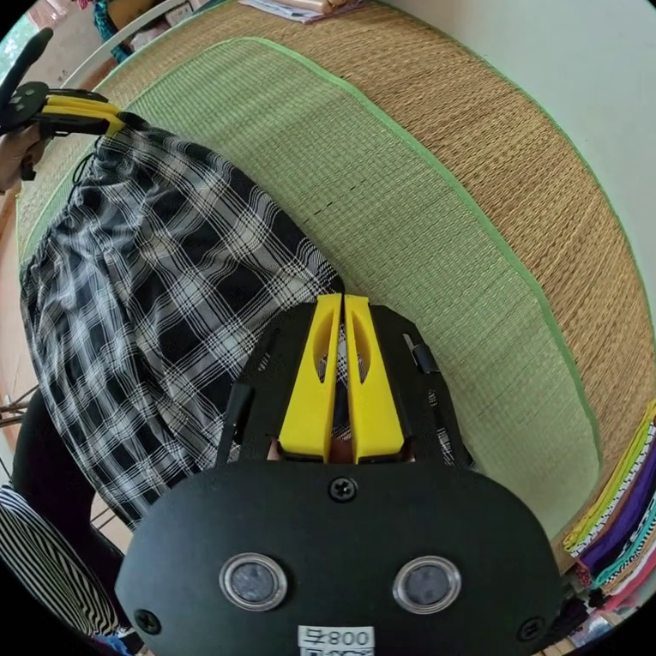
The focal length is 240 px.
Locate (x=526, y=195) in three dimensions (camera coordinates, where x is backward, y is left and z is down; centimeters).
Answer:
(-17.2, -21.1, -13.6)

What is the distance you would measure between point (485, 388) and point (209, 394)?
249mm

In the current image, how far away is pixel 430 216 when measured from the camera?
0.181m

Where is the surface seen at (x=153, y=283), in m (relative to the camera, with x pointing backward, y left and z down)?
(-0.194, 0.169, -0.038)

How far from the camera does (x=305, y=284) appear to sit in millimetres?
188

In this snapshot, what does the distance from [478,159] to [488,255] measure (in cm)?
10.4

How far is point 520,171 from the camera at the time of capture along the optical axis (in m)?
0.170

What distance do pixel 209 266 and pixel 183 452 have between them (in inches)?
7.14

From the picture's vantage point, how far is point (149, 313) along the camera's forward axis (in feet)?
0.641

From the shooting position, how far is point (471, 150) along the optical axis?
173mm

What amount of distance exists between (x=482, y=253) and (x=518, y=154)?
0.146m

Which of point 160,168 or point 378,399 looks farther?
point 160,168

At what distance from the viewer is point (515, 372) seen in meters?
0.186

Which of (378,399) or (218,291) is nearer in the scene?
(378,399)

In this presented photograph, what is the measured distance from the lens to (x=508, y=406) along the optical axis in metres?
0.189

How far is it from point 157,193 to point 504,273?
35.4cm

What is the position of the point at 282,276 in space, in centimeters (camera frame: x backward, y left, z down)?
(-18.9, 3.7, -4.1)

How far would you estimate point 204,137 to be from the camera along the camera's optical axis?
18.6cm

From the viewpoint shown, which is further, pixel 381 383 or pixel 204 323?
pixel 204 323

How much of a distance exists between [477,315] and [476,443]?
12.6 centimetres

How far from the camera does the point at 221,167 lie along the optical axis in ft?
0.603
